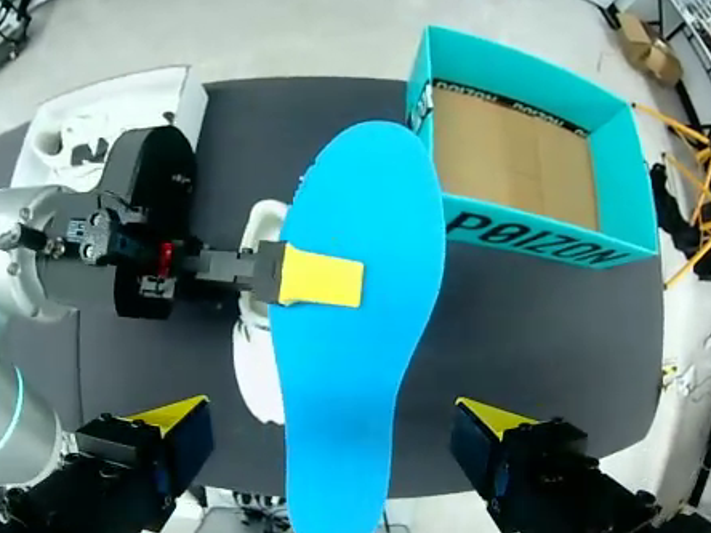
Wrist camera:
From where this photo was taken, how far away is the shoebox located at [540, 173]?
about 52.9 centimeters
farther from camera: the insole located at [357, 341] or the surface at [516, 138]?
the surface at [516, 138]
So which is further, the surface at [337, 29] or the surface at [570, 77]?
the surface at [337, 29]
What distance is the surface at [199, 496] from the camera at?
about 104.5 centimeters
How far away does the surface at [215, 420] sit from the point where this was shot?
about 44.7 centimeters
